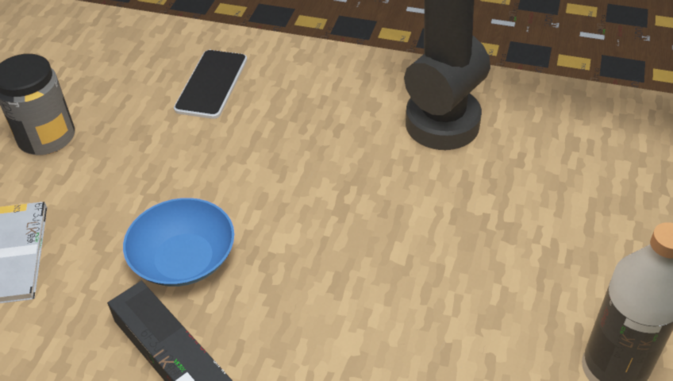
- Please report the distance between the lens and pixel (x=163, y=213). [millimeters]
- 1003 mm.
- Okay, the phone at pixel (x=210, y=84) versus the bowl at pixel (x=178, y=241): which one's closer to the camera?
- The bowl.
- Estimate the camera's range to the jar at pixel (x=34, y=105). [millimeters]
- 1046 mm.
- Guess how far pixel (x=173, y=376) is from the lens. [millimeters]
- 832 mm.
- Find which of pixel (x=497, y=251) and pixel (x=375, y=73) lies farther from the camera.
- Pixel (x=375, y=73).
